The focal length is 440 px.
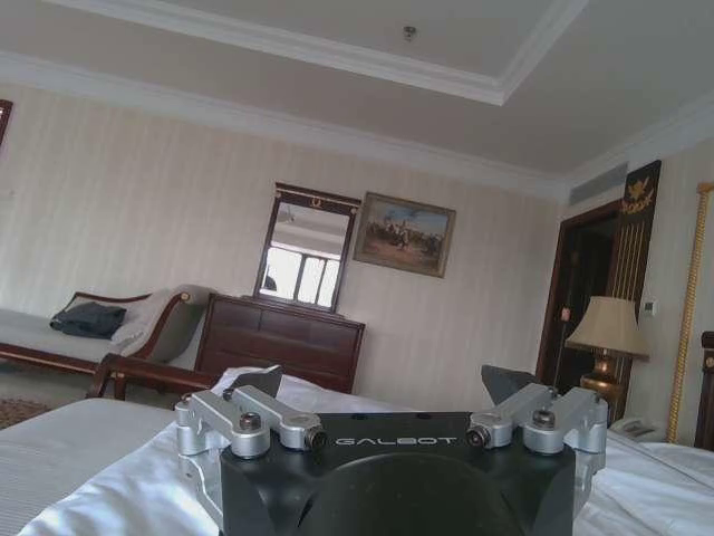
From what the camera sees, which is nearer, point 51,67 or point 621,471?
point 621,471

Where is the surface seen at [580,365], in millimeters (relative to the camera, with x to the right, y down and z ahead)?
(1748, 723, 3441)

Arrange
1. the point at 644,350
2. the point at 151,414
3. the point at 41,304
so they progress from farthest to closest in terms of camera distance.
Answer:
the point at 41,304
the point at 644,350
the point at 151,414

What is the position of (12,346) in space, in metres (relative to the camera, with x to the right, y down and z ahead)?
(-2.238, 0.471, 2.817)

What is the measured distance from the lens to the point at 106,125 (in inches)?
145.40

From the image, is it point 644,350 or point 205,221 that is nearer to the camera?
point 644,350

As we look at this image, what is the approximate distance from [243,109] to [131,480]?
3602 mm

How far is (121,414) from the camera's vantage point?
1.43 m

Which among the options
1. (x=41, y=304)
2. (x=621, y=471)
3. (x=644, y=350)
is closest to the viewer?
(x=621, y=471)

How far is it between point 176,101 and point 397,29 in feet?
7.07

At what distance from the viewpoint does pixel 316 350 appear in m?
3.18

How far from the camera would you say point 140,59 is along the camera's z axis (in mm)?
3275

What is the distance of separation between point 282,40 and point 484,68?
4.265 feet

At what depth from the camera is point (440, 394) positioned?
368.6cm

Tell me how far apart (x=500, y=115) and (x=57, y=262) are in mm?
3642

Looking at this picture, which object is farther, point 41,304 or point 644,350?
point 41,304

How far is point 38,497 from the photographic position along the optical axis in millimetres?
870

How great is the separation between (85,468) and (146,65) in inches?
128.70

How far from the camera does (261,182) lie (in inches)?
147.29

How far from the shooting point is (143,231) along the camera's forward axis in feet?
11.96

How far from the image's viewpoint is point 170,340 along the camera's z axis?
10.042 ft

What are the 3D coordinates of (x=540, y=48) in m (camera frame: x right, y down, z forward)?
(0.979, -1.213, 2.347)

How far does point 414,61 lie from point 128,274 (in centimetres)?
275.6
